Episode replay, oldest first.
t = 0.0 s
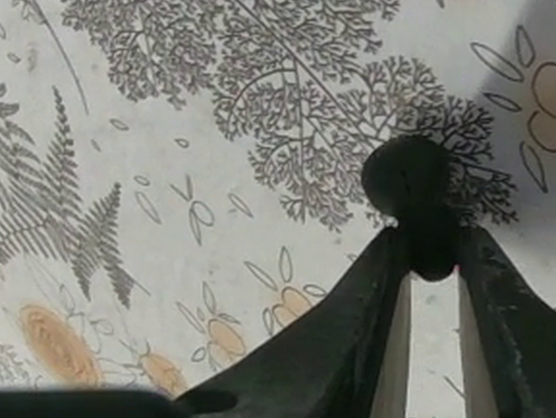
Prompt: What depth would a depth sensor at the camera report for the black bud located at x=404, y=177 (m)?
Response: 0.148

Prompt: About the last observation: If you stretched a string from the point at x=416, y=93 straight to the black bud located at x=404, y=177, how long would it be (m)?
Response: 0.015

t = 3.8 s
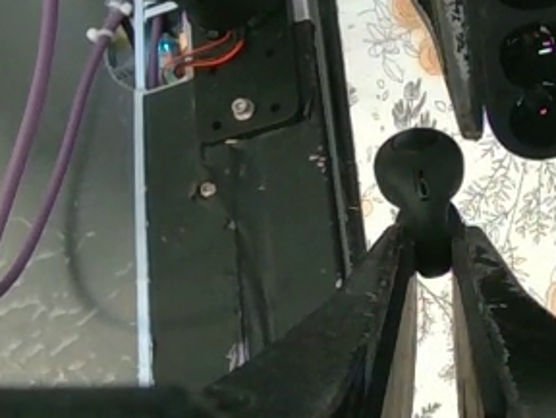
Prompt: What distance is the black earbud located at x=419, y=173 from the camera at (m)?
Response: 0.139

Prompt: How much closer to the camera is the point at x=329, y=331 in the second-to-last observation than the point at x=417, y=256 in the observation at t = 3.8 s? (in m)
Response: 0.042

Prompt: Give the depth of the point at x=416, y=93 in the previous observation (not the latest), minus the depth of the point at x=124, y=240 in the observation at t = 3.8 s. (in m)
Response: -0.403

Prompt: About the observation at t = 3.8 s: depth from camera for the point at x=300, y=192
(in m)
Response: 0.504

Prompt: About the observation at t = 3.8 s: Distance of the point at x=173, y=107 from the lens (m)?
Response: 0.563

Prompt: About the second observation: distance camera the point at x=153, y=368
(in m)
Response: 0.511

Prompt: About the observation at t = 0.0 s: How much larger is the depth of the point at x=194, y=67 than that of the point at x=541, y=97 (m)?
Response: 0.053

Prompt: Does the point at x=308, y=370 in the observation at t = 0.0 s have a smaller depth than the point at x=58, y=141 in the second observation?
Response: Yes.

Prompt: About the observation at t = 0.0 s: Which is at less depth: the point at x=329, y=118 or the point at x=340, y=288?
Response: point at x=340, y=288

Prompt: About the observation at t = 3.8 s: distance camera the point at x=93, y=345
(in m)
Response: 0.535

